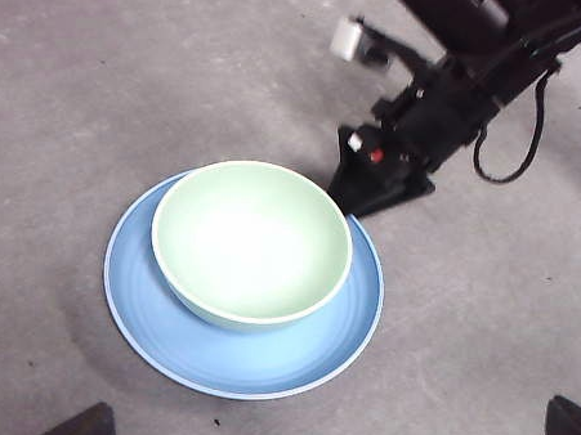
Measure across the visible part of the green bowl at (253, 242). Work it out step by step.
Actual span ≈ 13.7 cm
Edge pixels: (160, 266), (344, 220)
Apparent span = √((344 − 160)² + (266 − 220)²) = 190 px
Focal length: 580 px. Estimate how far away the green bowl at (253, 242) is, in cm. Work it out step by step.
Depth = focal length × actual span ÷ apparent span = 580 × 13.7 ÷ 190 = 41.8 cm
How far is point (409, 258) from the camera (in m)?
0.497
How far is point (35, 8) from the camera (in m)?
0.553
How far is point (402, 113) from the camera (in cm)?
43.7
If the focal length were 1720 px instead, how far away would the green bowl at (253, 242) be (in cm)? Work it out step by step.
Depth = focal length × actual span ÷ apparent span = 1720 × 13.7 ÷ 190 = 124.0 cm
